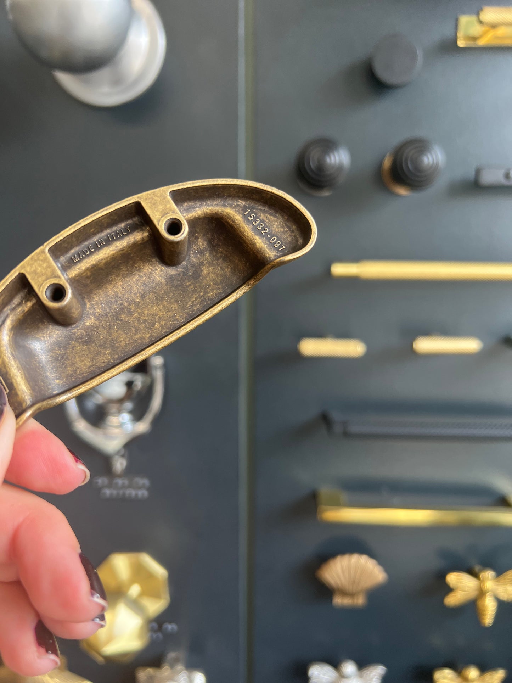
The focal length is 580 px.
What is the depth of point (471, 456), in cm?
41.7
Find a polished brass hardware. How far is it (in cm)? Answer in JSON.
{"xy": [128, 606], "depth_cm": 42.6}
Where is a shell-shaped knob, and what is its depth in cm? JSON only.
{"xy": [351, 578], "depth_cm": 41.7}
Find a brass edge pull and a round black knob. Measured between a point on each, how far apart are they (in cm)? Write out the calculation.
Brass edge pull: at (446, 345), depth: about 37.9 cm
Round black knob: at (416, 164), depth: about 36.4 cm
Offset across the image: about 11.6 cm
Depth offset = 37.9 - 36.4 = 1.5 cm
Total distance = sqrt(offset across the image^2 + depth offset^2) = sqrt(11.6^2 + 1.5^2) = 11.7 cm
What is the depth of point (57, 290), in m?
0.217
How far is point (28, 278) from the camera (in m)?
0.214
